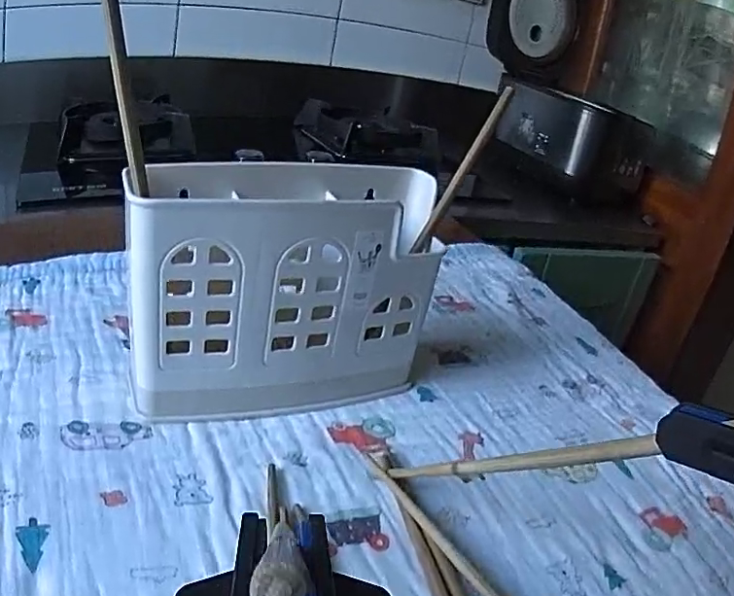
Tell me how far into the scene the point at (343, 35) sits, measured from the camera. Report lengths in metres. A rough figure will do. 1.18 m.
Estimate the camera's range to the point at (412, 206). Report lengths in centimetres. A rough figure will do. 41 cm.
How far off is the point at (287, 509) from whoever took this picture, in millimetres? 299 mm.
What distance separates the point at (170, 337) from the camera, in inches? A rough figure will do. 13 in.
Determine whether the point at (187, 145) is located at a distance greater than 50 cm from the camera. Yes.
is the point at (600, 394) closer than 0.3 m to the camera No.
